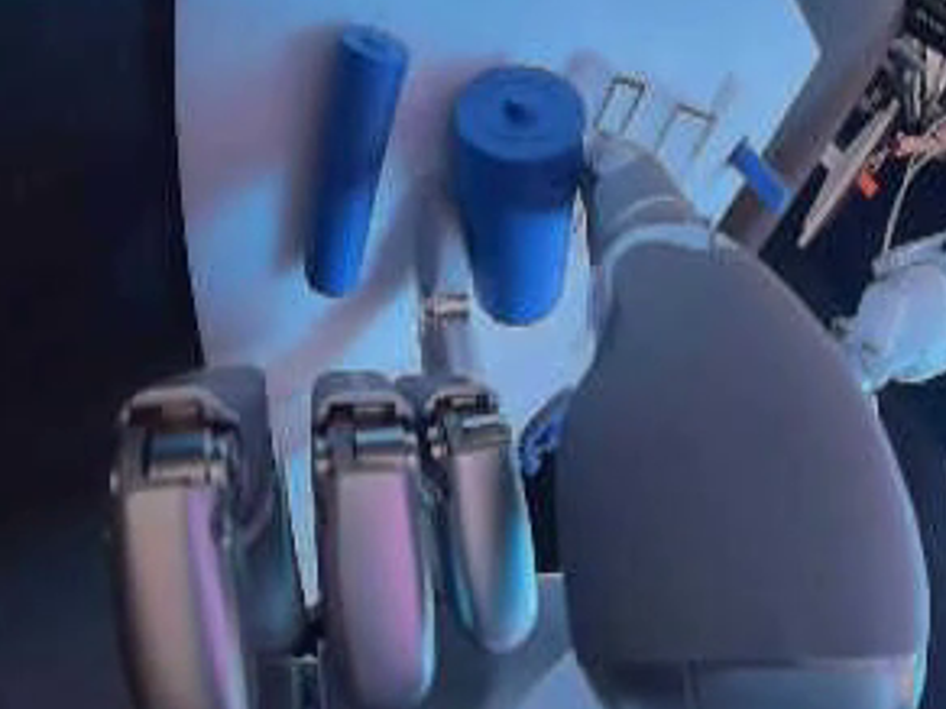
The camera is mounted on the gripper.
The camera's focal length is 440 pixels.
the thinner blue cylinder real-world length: 50 mm
